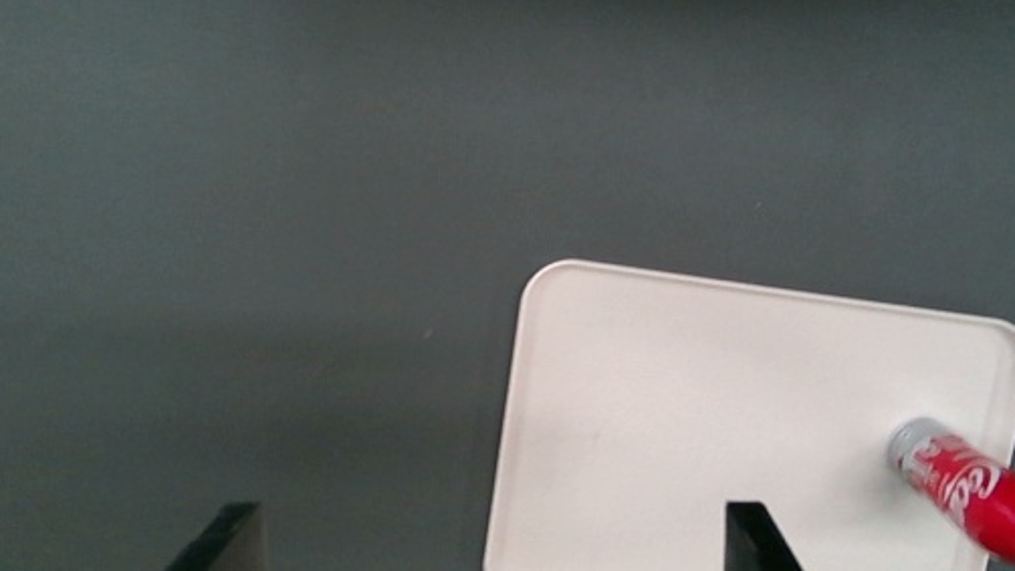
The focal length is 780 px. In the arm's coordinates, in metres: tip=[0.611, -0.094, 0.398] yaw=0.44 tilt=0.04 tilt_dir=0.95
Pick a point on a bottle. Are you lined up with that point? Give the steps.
Bottle: at (985, 499)
Where the gripper would land: (506, 262)
Gap right in the picture: about 0.289 m
Gap up in the picture: about -0.137 m
Picture right, in the arm's axes = (cos(yaw), sin(yaw)) = (cos(0.44), sin(0.44)) = (0.905, 0.426)
Picture up, in the arm's axes = (-sin(yaw), cos(yaw)) = (-0.426, 0.905)
Move = gap right * picture right + gap up * picture up = 0.289 * (0.905, 0.426) + (-0.137) * (-0.426, 0.905) = (0.320, -0.001) m
Target = tip + move = (0.611, -0.094) + (0.320, -0.001) = (0.931, -0.095) m
Distance to move = sqrt(0.320^2 + (-0.001)^2) = 0.320 m
Lined up (within 0.02 m)? 0.320 >= 0.02, so no
